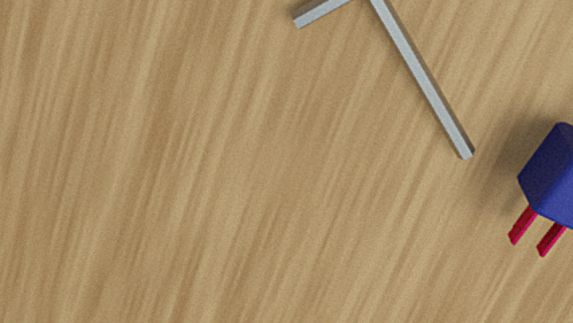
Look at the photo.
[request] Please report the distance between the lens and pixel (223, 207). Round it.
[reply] 37 cm
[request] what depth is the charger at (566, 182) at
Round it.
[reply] 34 cm
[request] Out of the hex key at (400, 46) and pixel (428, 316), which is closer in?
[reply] the hex key at (400, 46)
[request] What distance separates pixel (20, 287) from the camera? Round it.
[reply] 39 cm
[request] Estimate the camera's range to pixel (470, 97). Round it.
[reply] 36 cm
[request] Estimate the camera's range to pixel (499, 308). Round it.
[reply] 41 cm
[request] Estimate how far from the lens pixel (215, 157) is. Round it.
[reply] 36 cm
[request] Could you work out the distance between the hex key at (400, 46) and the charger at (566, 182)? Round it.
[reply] 8 cm
